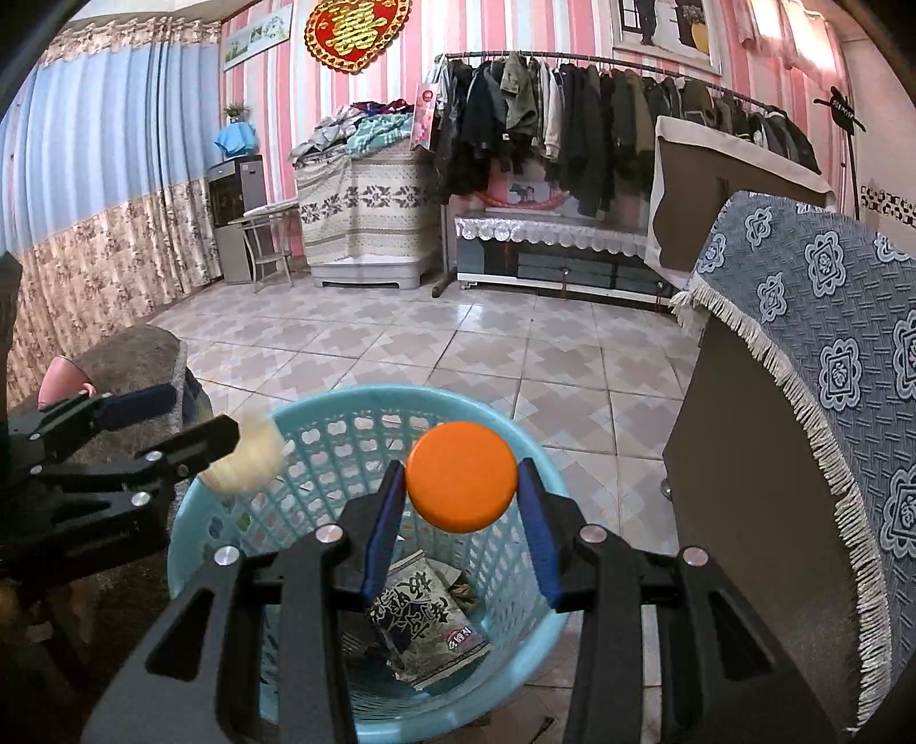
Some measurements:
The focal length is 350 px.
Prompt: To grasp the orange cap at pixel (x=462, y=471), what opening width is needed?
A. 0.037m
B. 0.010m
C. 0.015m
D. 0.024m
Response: A.

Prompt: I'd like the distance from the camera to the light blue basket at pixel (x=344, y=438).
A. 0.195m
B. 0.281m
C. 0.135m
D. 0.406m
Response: B.

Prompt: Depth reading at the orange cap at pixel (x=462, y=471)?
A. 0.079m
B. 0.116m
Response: B.

